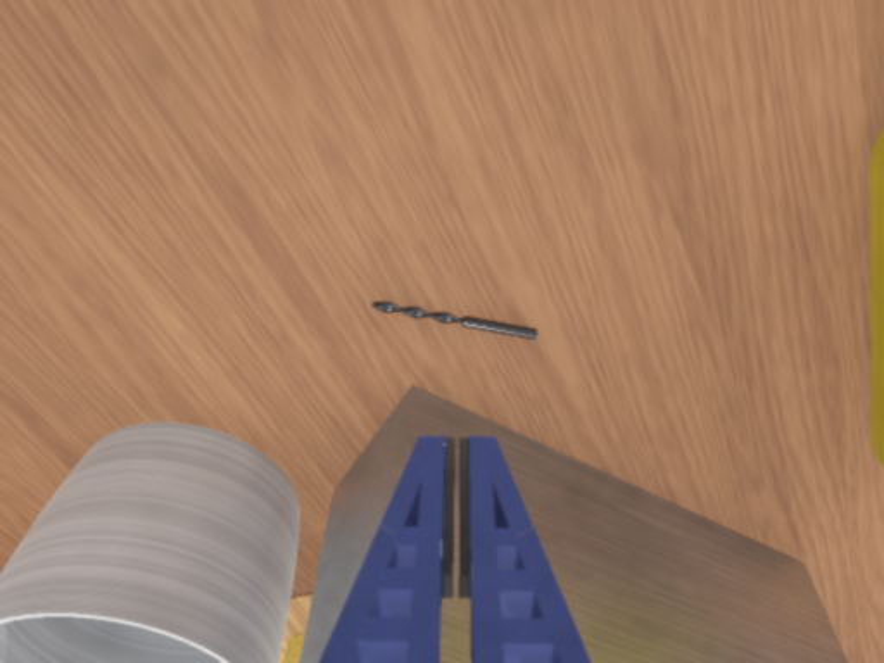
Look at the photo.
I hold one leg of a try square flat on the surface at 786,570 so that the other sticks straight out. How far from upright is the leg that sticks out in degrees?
Around 90 deg.
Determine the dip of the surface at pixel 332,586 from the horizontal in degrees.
Around 90 deg.
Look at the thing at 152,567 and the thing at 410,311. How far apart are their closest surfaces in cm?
Around 7.5 centimetres.
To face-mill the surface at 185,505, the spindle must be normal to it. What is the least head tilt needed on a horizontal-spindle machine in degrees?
Around 2 deg.
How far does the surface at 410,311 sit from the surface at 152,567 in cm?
Around 10.0 centimetres.
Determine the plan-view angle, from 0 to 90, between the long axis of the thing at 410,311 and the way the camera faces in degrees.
Around 81 deg.
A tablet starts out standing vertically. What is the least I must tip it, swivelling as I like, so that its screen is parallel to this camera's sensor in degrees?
Around 53 deg.
